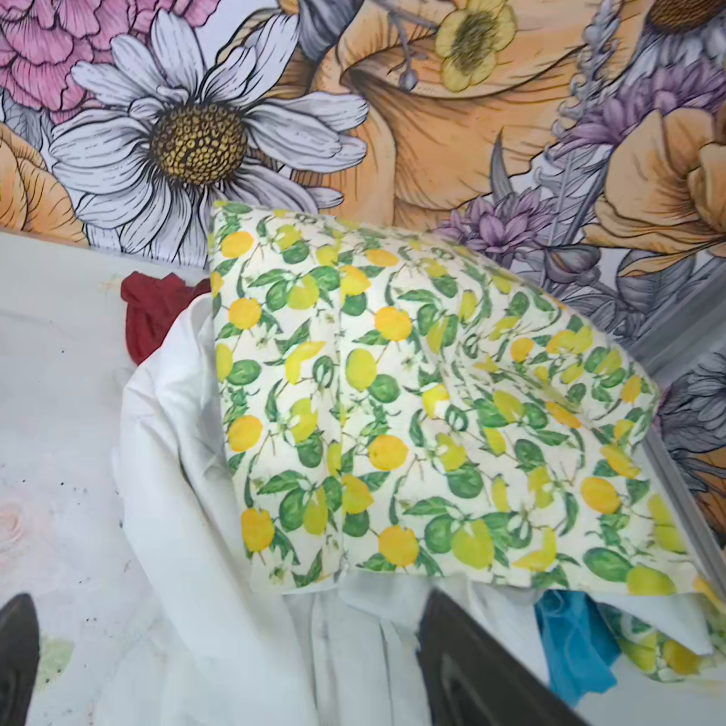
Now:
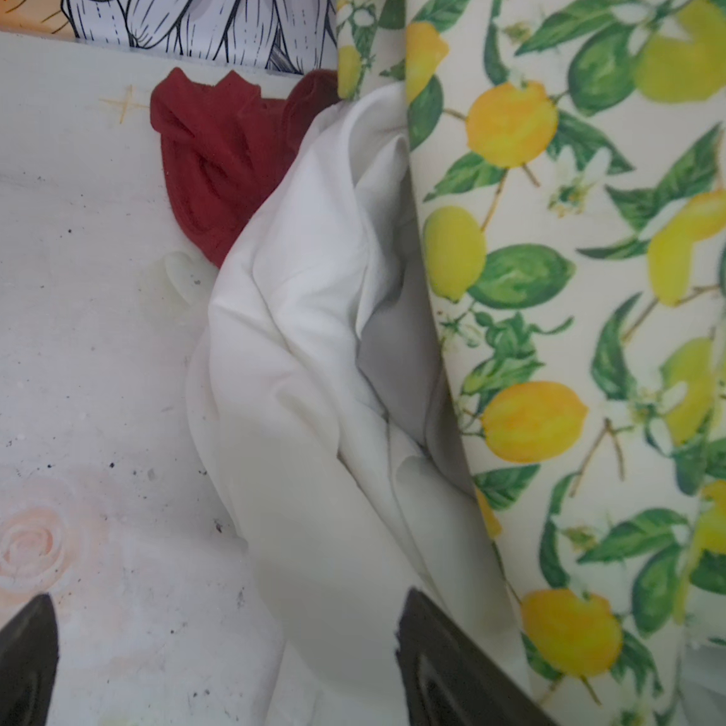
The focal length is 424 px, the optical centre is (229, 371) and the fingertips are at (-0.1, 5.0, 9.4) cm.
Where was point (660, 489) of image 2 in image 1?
[291, 461]
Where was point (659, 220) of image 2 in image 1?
[289, 351]
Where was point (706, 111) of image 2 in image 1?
[306, 314]
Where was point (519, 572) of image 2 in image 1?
[238, 505]
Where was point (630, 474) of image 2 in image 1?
[278, 453]
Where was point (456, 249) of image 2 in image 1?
[222, 360]
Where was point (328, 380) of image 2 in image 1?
[176, 426]
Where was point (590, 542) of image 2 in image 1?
[262, 484]
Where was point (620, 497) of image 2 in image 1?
[274, 464]
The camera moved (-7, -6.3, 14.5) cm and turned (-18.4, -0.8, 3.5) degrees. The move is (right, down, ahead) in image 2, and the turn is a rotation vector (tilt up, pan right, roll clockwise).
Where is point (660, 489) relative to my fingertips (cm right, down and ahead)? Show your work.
Match in image 1: (291, 461)
Lens distortion: small
Corrected for the turn = (291, 461) rotated by (18.4, 0.8, -3.5) degrees = (297, 319)
Disparity in x = 297 - 660 = -363 px
Pixels from centre = 297 - 229 = 68 px
Depth = (focal length · move right - pixels from centre · move ahead) / disparity = (424 · (-7) - 68 · 14.5) / (-363) = (-2968 - 986) / (-363) = -3954 / (-363) = 10.9 cm
Right of the camera ≈ 11.1 cm
Down from the camera ≈ 2.8 cm
Offset = (right, down, depth) - fingertips = (11.1, 2.8, 10.9) - (-0.1, 5.0, 9.4) = (11.2, -2.2, 1.5) cm
Is that point where the fingertips would close? no
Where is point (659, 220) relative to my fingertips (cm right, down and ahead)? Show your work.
Match in image 1: (289, 351)
Lens distortion: small
Corrected for the turn = (289, 351) rotated by (18.4, 0.8, -3.5) degrees = (294, 203)
Disparity in x = 294 - 659 = -365 px
Pixels from centre = 294 - 229 = 65 px
Depth = (focal length · move right - pixels from centre · move ahead) / disparity = (424 · (-7) - 65 · 14.5) / (-365) = (-2968 - 942.5) / (-365) = -3910.5 / (-365) = 10.7 cm
Right of the camera ≈ 10.9 cm
Down from the camera ≈ -3.6 cm
Offset = (right, down, depth) - fingertips = (10.9, -3.6, 10.7) - (-0.1, 5.0, 9.4) = (11.0, -8.6, 1.3) cm
Is that point where the fingertips would close? no
